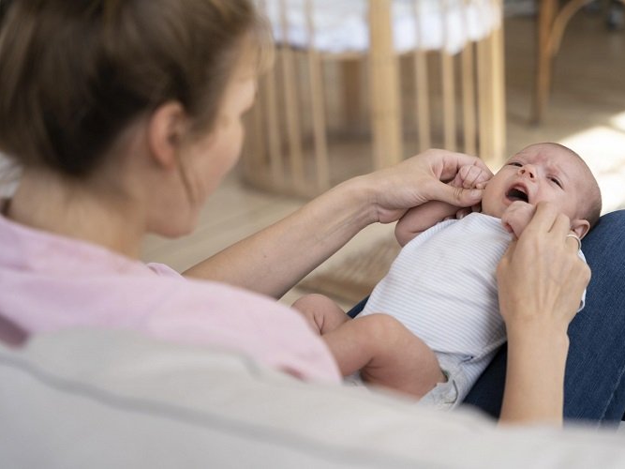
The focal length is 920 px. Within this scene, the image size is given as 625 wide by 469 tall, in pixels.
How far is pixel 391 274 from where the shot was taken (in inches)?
60.9

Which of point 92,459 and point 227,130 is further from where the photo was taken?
point 227,130

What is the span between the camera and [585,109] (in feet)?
14.4

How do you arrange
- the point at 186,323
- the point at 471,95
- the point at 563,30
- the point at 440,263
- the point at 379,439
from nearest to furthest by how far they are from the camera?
the point at 379,439 < the point at 186,323 < the point at 440,263 < the point at 471,95 < the point at 563,30

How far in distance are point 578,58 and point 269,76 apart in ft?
8.68

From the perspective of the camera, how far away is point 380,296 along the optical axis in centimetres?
151

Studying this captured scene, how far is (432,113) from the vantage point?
4.51 meters

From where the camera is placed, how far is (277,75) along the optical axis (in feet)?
12.1

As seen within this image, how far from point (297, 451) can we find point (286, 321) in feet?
0.79

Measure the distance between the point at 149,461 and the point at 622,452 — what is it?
1.05 ft

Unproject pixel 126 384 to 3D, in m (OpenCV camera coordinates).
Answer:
(-0.14, 0.11, 0.68)

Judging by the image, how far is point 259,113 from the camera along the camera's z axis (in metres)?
3.66

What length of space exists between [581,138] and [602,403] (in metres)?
2.87

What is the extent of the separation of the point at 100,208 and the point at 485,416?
0.65m

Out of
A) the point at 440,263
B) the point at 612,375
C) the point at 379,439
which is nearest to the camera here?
the point at 379,439

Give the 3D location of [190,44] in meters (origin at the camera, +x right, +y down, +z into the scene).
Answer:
(-0.11, -0.17, 0.83)

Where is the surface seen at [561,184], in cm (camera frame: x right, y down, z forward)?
(45, -9, 166)

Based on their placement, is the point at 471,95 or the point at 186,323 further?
the point at 471,95

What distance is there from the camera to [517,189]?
5.33ft

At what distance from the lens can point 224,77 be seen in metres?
0.87

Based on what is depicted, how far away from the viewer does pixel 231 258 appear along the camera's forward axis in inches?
56.7

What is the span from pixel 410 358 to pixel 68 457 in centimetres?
73

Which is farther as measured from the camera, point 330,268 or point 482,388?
point 330,268
